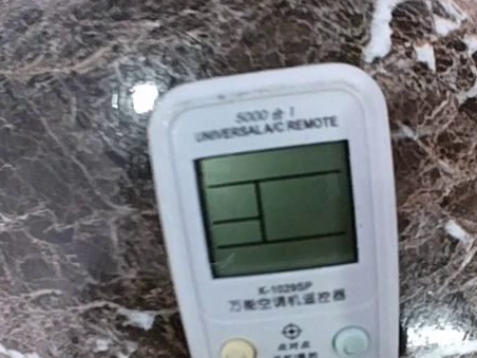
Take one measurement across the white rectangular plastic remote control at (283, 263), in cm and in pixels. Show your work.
Real size ≈ 4.8 cm
Opposite edges: (172, 276), (397, 251)
Apparent size = √((397 - 172)² + (276 - 251)²) = 226 px
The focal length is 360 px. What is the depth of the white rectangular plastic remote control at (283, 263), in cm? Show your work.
Depth = focal length · real size / apparent size = 360 · 4.8 / 226 = 7.6 cm
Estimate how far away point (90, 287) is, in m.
0.098
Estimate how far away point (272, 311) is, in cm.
7.4
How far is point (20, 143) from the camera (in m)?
0.091
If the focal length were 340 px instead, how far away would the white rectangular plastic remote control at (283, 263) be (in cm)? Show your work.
Depth = focal length · real size / apparent size = 340 · 4.8 / 226 = 7.2 cm
